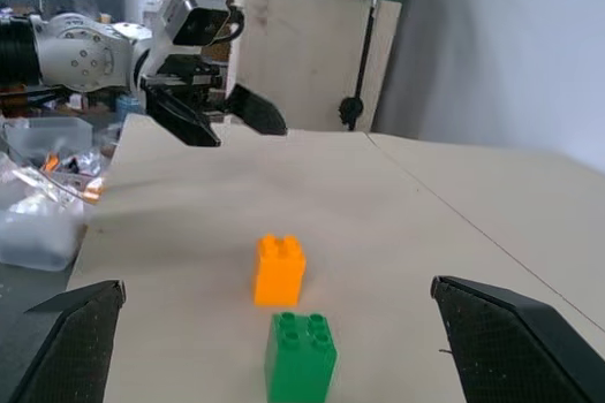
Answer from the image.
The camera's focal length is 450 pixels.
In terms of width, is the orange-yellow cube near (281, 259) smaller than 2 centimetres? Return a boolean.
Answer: False
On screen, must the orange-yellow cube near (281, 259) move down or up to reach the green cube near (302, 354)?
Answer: Down
